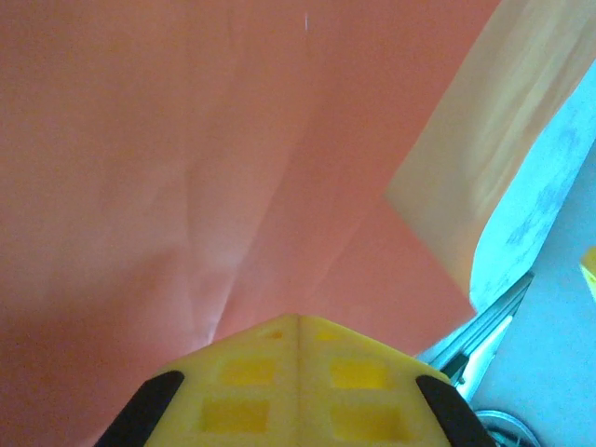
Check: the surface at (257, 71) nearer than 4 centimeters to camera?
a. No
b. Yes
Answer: a. No
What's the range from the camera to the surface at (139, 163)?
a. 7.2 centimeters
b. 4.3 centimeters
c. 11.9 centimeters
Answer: a. 7.2 centimeters
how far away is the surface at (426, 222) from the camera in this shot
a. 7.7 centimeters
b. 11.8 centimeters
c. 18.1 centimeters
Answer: c. 18.1 centimeters
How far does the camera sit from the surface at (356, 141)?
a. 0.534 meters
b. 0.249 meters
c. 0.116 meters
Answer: c. 0.116 meters
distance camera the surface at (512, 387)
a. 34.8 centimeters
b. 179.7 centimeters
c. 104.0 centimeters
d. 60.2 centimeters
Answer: d. 60.2 centimeters
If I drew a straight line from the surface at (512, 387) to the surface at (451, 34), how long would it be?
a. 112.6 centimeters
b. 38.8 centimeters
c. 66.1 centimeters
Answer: c. 66.1 centimeters
